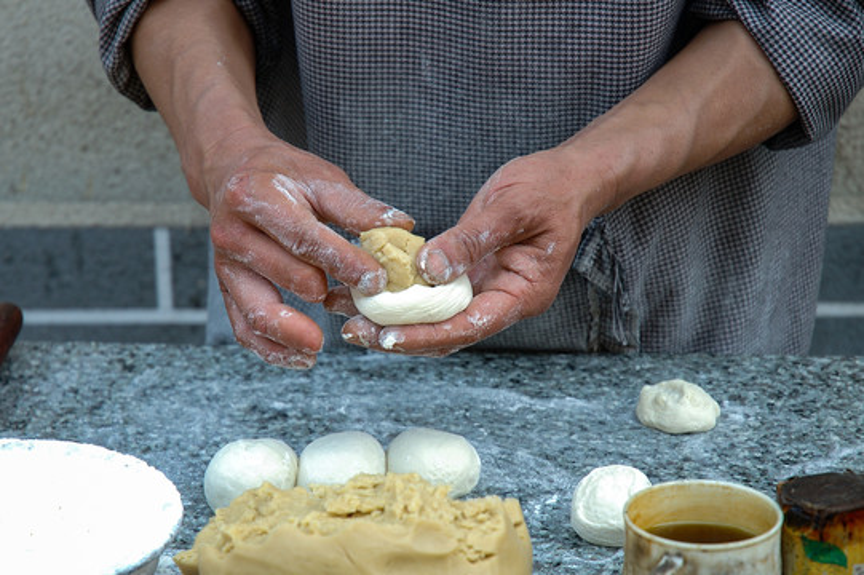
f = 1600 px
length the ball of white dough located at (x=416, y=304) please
7.1 cm.

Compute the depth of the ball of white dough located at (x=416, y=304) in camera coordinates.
97.2 cm.

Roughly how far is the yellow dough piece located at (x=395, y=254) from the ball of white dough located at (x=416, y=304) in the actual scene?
3.3 cm.

